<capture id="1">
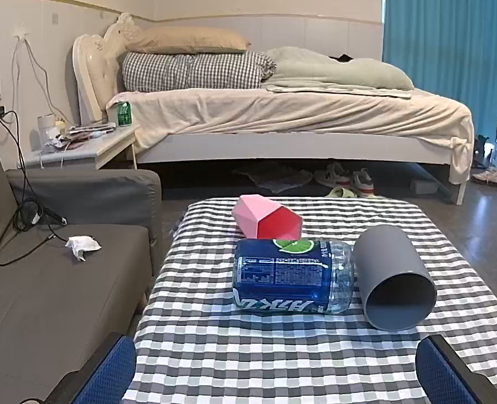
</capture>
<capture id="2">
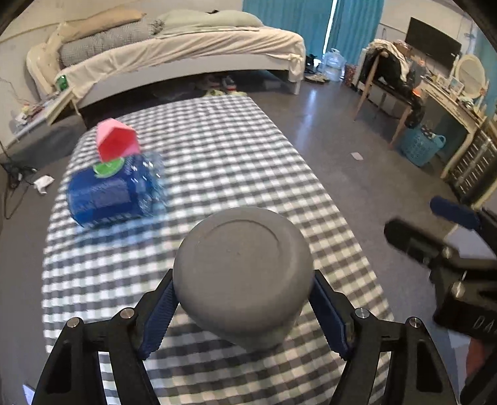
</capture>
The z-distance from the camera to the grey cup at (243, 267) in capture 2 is 0.09 m.
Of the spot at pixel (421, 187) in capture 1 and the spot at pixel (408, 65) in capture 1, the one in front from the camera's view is the spot at pixel (421, 187) in capture 1.
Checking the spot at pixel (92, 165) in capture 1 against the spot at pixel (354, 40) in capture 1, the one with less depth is the spot at pixel (92, 165) in capture 1.
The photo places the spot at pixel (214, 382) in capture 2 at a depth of 0.12 m.
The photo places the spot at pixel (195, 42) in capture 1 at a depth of 1.77 m.
